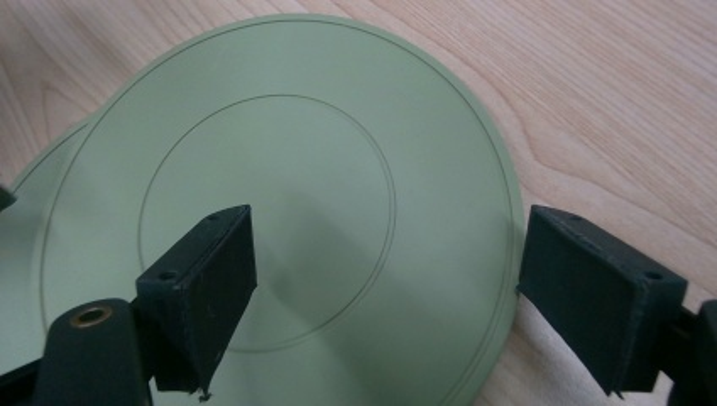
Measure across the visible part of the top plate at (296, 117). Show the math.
Real size ≈ 14.0 cm
Edges: (51, 209), (521, 209)
Size in pixels = 521 - 51 = 470 px
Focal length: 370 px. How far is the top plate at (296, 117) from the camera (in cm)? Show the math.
Depth = focal length · real size / size in pixels = 370 · 14.0 / 470 = 11.0 cm
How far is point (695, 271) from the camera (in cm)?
11.0
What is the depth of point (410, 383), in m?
0.089
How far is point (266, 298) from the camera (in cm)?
9.6
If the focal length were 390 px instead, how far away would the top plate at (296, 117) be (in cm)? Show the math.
Depth = focal length · real size / size in pixels = 390 · 14.0 / 470 = 11.6 cm
